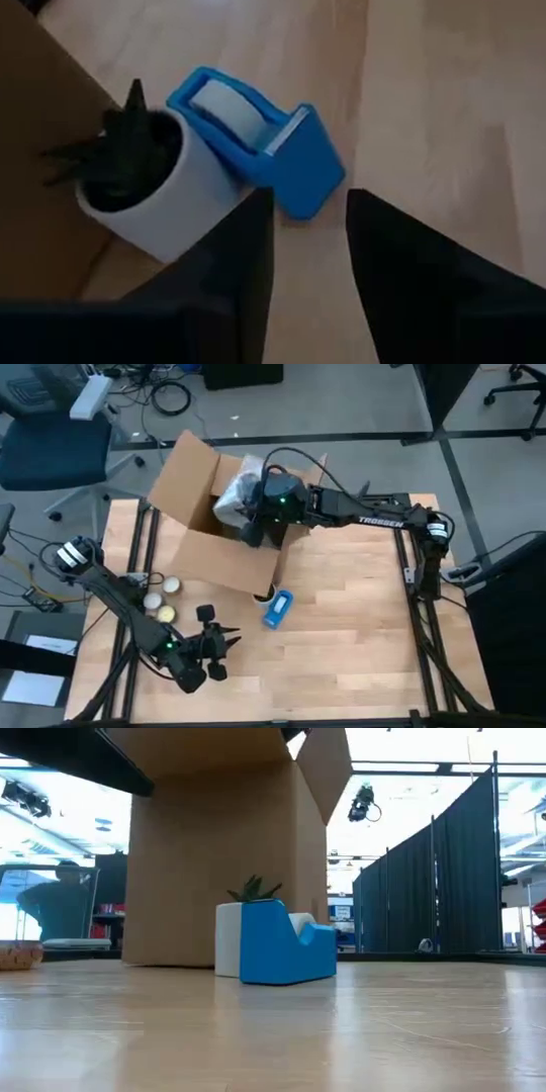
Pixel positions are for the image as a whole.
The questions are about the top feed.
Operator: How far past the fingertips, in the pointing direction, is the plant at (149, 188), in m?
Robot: 0.123 metres
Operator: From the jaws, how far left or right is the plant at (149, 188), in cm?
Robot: Left by 7.6 centimetres
